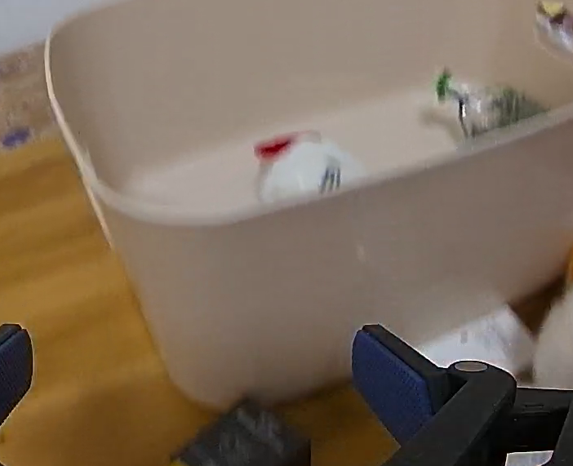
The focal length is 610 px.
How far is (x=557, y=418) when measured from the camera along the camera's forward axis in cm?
9.2

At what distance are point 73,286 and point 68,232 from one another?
0.153ft

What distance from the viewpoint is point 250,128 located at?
374mm

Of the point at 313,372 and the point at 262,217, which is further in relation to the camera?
the point at 313,372

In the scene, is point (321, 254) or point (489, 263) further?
point (489, 263)

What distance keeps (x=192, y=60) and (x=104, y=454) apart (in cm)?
21.6

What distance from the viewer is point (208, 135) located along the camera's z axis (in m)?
0.364

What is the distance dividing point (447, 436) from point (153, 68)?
0.942 ft

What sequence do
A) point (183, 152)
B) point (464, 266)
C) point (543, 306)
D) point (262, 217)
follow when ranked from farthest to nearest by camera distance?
point (183, 152) > point (543, 306) > point (464, 266) > point (262, 217)

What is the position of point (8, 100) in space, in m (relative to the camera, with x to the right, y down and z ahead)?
(-0.234, -0.111, 0.469)

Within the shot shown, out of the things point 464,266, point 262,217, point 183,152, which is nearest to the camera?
point 262,217

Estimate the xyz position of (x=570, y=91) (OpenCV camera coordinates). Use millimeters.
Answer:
(180, -83, 345)

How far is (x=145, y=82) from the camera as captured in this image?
0.326 metres

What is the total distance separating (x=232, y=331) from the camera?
0.195 meters

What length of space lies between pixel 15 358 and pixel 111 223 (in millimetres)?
60

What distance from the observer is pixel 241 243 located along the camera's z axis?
0.540ft

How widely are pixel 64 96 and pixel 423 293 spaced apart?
0.174m

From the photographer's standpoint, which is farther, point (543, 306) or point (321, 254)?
point (543, 306)

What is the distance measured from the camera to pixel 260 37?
0.344 meters

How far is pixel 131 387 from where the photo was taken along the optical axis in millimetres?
257

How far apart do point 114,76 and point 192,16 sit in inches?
2.14

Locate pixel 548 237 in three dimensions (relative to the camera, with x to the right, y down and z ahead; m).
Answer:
(0.110, 0.003, 0.237)

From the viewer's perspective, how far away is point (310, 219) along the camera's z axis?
166 mm
